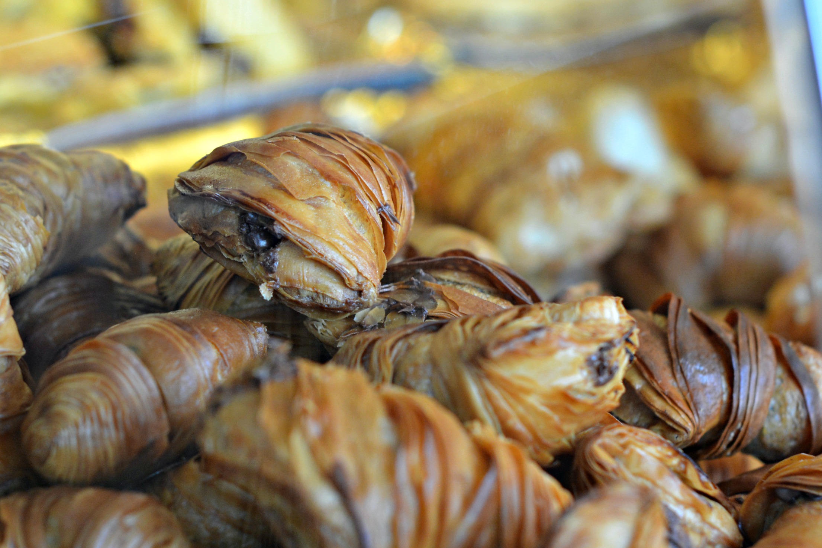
Straight-line distance, the blurred pastry in background near [713, 249] to the golden brown pastry near [547, 171]: 7 centimetres.
The real-world width of the blurred pastry in background near [713, 249] is close to 5 centimetres.
The breadth of the golden brown pastry near [547, 171] is about 9 centimetres.
